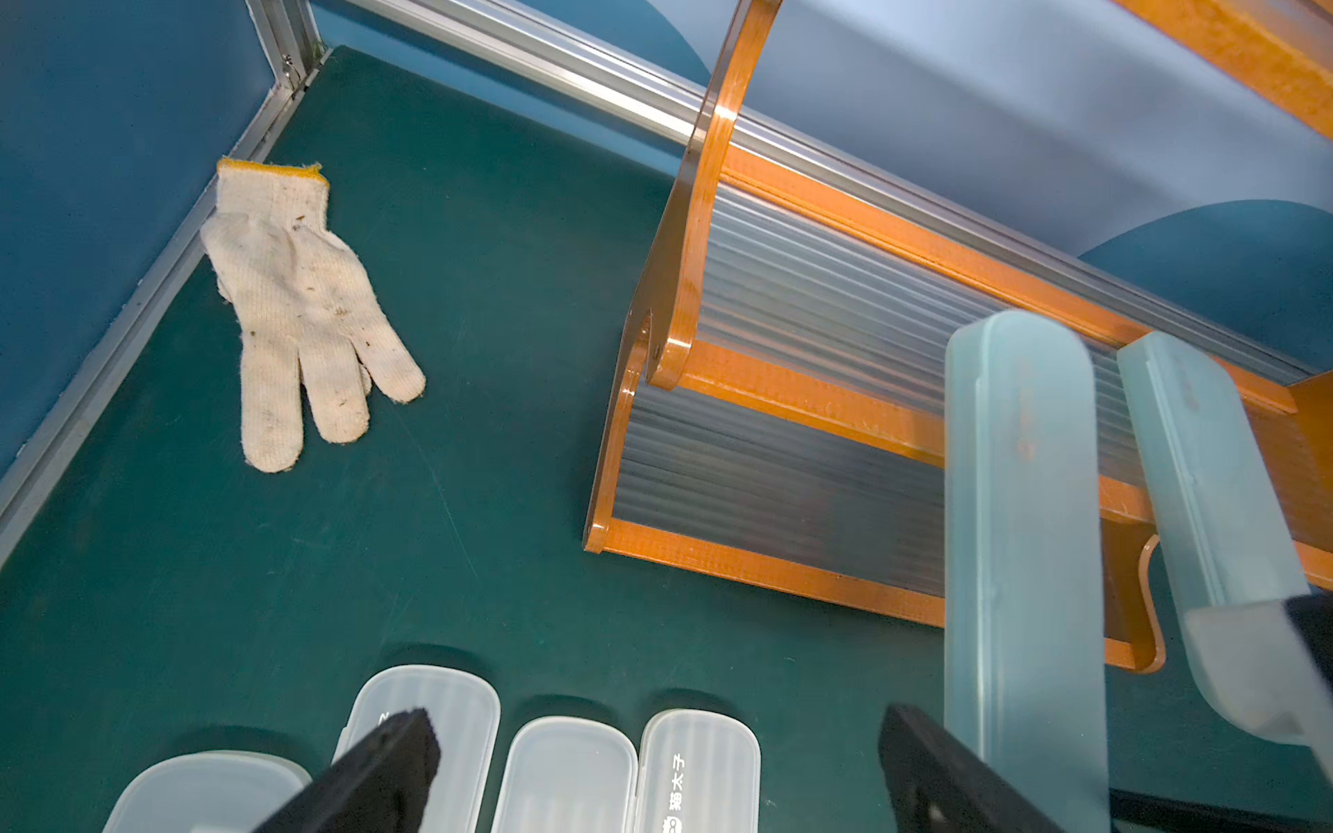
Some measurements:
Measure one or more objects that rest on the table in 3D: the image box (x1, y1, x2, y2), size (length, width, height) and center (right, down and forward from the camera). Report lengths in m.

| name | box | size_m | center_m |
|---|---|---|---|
| white cotton glove | [201, 159, 425, 472] | [0.203, 0.097, 0.024] | [-0.230, -0.074, 0.304] |

